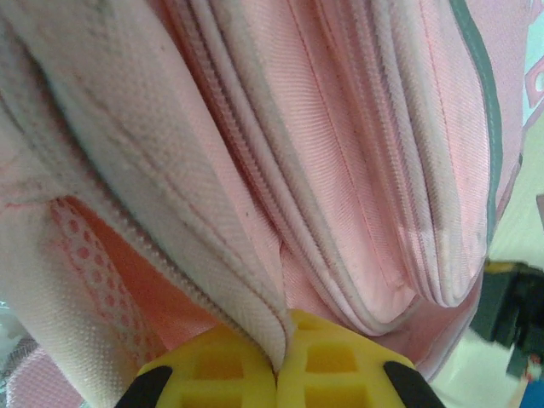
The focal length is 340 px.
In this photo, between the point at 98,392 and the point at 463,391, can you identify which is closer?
the point at 98,392

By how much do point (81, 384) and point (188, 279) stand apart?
37mm

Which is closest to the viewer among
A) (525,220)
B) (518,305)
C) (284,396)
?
(284,396)

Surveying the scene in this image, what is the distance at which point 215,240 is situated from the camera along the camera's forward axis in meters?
0.060

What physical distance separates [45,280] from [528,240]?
0.697m

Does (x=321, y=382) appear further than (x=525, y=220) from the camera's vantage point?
No

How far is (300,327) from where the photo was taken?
0.081 m

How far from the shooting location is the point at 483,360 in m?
0.590

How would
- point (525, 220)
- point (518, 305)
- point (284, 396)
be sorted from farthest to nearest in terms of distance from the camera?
point (525, 220), point (518, 305), point (284, 396)

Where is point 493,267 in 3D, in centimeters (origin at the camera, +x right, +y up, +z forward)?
(18.0, -5.1, 27.0)

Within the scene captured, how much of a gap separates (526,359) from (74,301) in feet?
0.905

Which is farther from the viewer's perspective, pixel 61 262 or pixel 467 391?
pixel 467 391

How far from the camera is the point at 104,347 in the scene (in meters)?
0.073

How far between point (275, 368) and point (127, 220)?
3.8 centimetres

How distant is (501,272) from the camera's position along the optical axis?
0.824 ft

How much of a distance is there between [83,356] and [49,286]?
1.7 centimetres

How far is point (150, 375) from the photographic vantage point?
61mm

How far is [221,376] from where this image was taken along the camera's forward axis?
0.211ft

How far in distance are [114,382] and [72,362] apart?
1.0cm

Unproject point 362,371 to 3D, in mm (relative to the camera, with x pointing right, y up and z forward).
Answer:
(17, -31, 61)

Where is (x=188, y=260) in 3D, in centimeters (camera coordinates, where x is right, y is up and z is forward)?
(-1.5, -1.0, 6.1)

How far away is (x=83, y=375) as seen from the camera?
0.237ft

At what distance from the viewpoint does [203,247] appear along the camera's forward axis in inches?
2.37
